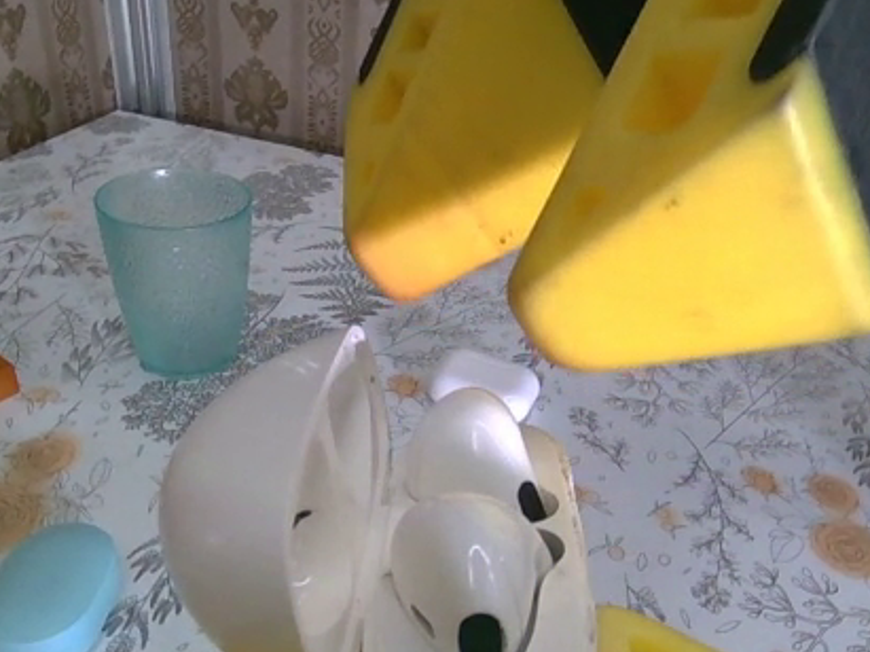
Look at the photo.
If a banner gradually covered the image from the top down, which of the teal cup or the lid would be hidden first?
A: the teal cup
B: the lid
A: the teal cup
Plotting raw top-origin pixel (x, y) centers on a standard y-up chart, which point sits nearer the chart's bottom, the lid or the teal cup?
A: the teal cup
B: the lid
A: the teal cup
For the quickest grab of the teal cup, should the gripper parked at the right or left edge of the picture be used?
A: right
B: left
B: left
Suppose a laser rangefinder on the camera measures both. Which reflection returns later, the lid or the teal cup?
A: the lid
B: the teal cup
B: the teal cup
